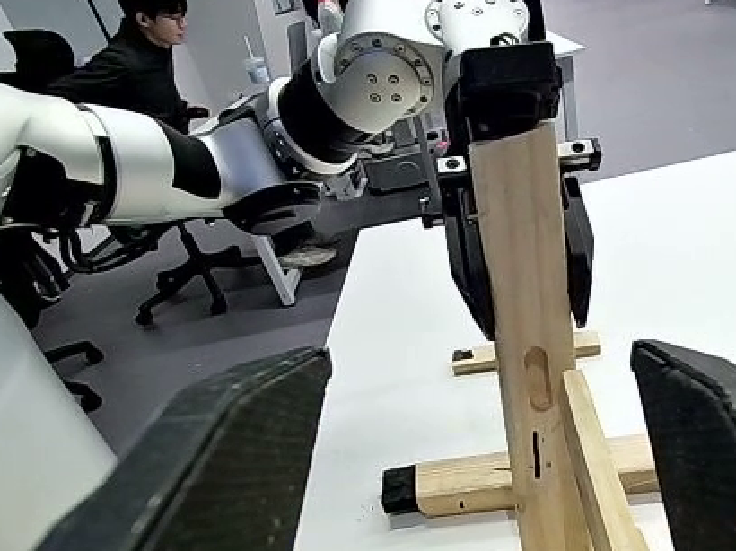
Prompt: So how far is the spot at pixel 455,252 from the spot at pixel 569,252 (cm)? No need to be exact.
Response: approx. 5 cm

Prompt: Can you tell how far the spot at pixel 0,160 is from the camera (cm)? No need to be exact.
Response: approx. 30 cm

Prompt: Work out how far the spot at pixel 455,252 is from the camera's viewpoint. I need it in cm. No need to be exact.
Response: approx. 25 cm

